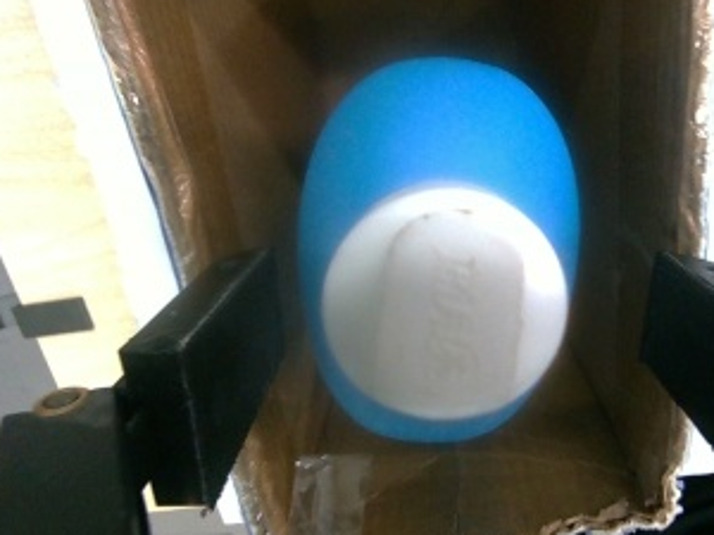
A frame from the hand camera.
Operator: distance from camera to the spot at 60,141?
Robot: The spot at 60,141 sits about 12 in away.
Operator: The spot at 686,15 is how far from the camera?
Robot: Estimated at 3 in.
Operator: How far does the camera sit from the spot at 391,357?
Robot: Approximately 3 in.
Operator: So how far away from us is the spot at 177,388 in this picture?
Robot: Roughly 3 in from the viewpoint.
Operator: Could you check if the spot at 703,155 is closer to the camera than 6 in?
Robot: Yes.
